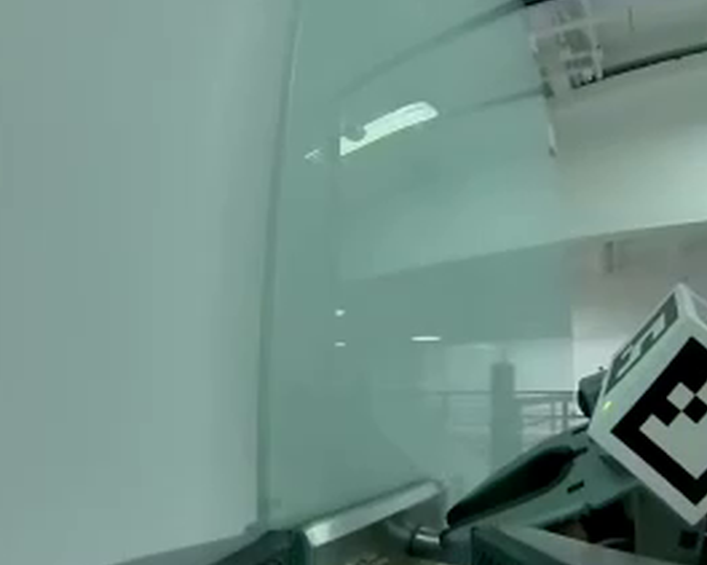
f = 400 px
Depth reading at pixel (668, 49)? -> In camera coordinates, pixel (668, 49) has a depth of 2.29 meters.
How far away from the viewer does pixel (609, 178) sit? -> The z-distance from the camera to pixel (609, 178) is 2.54 meters.
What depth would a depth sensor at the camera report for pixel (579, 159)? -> From the look of it, pixel (579, 159) is 2.66 meters from the camera.
